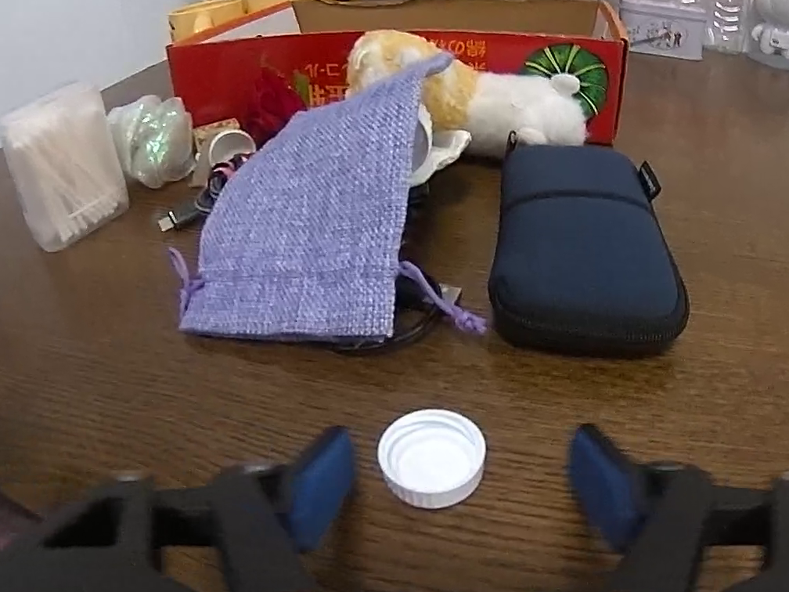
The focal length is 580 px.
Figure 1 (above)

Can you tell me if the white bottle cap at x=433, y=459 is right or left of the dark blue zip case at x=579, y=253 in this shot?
Left.
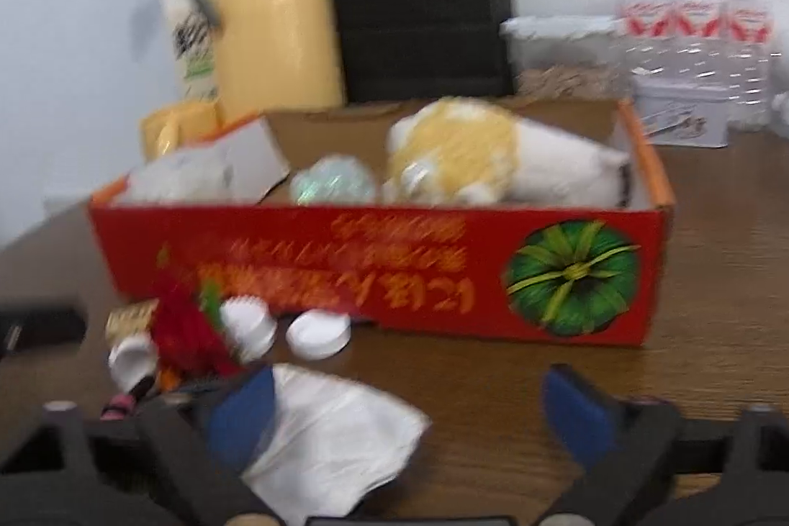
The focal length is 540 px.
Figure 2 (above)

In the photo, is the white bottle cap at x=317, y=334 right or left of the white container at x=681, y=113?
Left.
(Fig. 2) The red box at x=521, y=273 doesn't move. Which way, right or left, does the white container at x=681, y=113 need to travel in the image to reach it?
Left.
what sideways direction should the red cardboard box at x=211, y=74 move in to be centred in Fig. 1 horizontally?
Right.
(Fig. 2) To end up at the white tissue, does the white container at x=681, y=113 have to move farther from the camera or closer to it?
Closer.
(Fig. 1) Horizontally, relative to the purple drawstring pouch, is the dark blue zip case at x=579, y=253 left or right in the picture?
Right.
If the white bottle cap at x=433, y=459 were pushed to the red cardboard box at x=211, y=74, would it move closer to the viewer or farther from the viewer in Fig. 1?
Farther.
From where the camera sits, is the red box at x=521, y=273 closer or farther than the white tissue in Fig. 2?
Farther.
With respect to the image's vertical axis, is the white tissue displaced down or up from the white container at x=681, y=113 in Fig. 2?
Down.
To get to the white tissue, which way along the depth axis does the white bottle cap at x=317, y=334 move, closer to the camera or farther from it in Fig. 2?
Closer.
